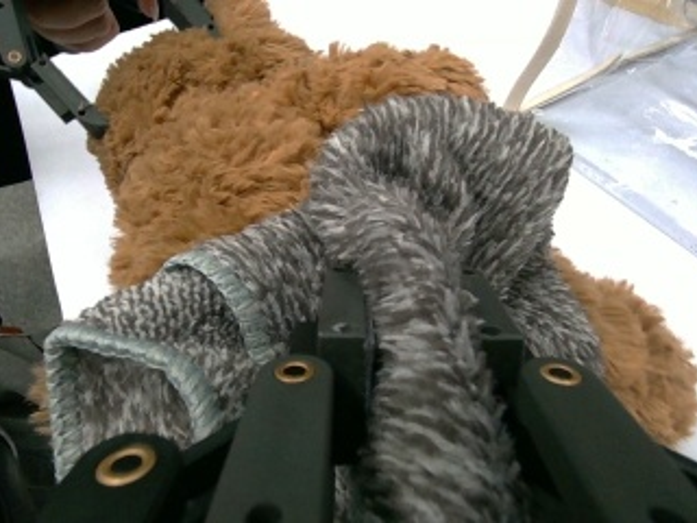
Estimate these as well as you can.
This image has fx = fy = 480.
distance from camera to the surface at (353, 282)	4 inches
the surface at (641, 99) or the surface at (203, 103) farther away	the surface at (641, 99)
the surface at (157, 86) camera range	9 inches
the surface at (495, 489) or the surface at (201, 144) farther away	the surface at (201, 144)
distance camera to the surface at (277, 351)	4 inches
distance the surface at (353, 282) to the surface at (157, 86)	7 inches
